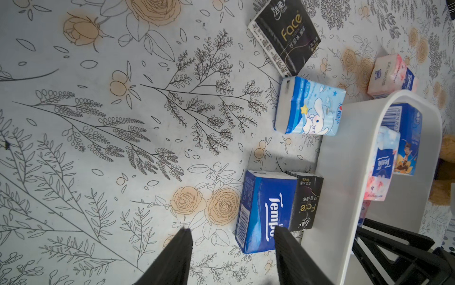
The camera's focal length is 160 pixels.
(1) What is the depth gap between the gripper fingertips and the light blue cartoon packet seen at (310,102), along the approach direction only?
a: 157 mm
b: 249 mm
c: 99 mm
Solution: c
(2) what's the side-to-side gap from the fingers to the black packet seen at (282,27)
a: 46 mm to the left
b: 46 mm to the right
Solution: b
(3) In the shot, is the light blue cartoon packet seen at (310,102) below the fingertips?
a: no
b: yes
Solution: a
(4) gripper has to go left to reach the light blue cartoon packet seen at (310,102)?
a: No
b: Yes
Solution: a
